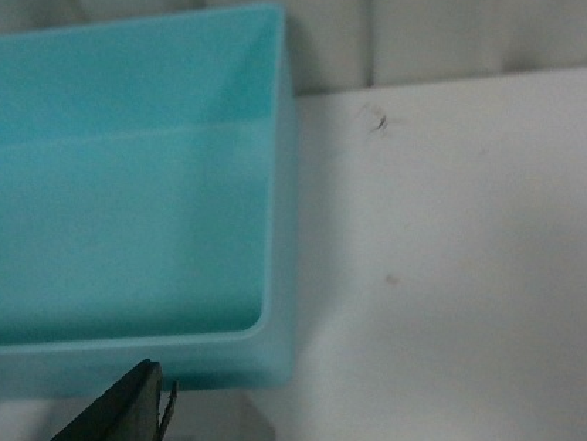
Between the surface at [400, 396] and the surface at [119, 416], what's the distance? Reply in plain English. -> The distance from the surface at [400, 396] to the surface at [119, 416] is 10.7 in.
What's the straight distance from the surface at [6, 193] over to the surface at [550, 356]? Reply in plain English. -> Between the surface at [6, 193] and the surface at [550, 356], the distance is 16.7 in.
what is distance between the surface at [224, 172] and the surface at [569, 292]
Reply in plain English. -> Measured point to point, the surface at [224, 172] and the surface at [569, 292] are 10.2 in apart.
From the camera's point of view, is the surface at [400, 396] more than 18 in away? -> Nope.
